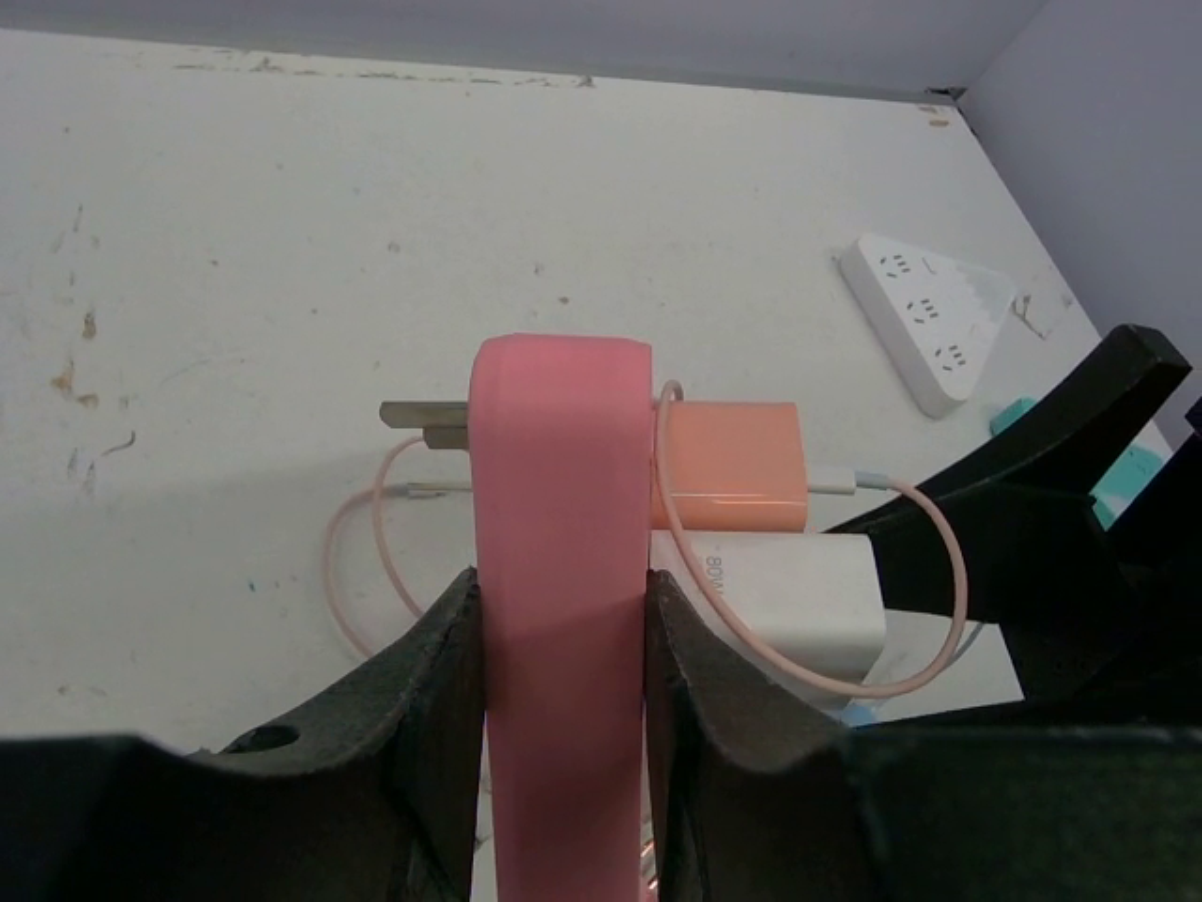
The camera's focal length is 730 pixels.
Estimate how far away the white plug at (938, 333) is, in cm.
53.4
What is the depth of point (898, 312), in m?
0.540
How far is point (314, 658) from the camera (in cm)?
32.7
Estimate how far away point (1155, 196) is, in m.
0.681
